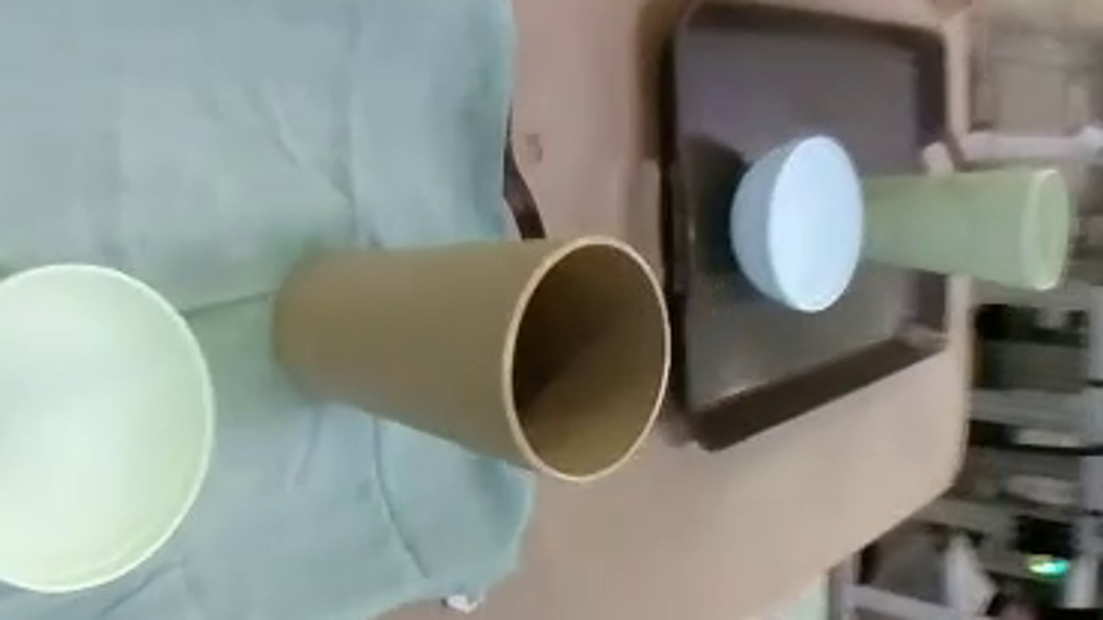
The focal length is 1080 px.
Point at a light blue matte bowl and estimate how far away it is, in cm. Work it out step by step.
Position in the image: (800, 195)
Edge pixels: (797, 141), (797, 308)
Size in pixels = 308 - 141 = 167 px
Actual size ≈ 11.0 cm
Depth = focal length * actual size / size in pixels = 1080 * 11.0 / 167 = 71.1 cm
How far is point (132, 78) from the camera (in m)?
0.39
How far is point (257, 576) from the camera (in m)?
0.47
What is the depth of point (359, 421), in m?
0.50
